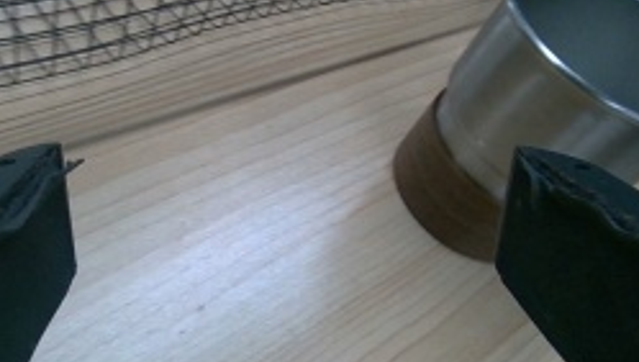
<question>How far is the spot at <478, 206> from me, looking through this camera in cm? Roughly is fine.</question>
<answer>20 cm</answer>
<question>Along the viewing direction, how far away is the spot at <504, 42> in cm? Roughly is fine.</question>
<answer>17 cm</answer>
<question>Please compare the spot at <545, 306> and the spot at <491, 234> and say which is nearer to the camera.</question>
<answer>the spot at <545, 306></answer>
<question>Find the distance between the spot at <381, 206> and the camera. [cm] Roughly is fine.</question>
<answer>22 cm</answer>
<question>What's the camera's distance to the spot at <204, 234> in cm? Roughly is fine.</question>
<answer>18 cm</answer>
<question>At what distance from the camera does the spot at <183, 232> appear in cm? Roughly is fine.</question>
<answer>18 cm</answer>
